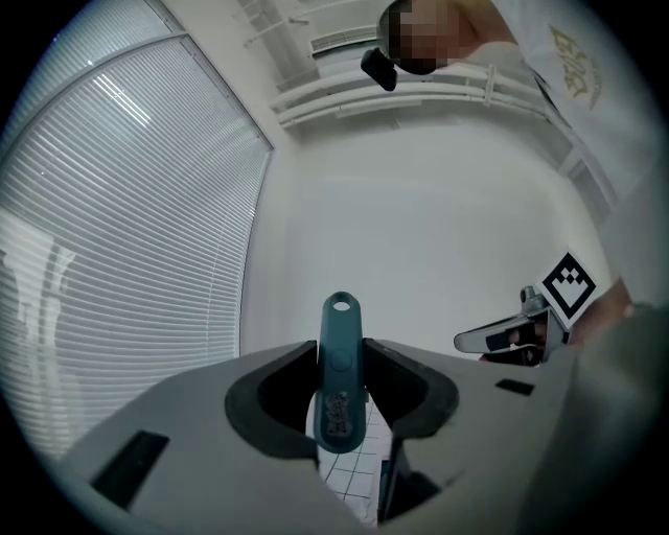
(1) Let me know the depth of the surface at (321,133). Measure in cm.
Solution: The surface at (321,133) is at a depth of 133.8 cm.
(2) The point located at (342,324) or the surface at (467,288), which one's closer?
Solution: In the depth comparison of the surface at (467,288) and the point located at (342,324), the closer one is the point located at (342,324).
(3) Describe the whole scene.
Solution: A wide fisheye view shows a gripper with dark jaws holding a teal, rounded, elongated object with a hole near one end. Behind it are a plain pale wall, window blinds on the left and white pipes near the ceiling. A person in a white top with yellow lettering is at the right, with a handheld device bearing a black and white square marker near their hand.
(4) whats closer to the camera the surface at (317,130) or the surface at (308,286)
Solution: Of the surface at (317,130) and the surface at (308,286), the camera is closer to the surface at (308,286).
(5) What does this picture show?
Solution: It shows a gripper holding up a teal elongated object in a white room, with a person standing off to the right.
(6) Estimate the camera's range to the surface at (392,311). Measure in cm.
Solution: From the viewpoint of this photo, the surface at (392,311) is 74.8 cm away.
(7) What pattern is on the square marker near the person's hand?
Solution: It has a black and white blocky pattern with a black border.
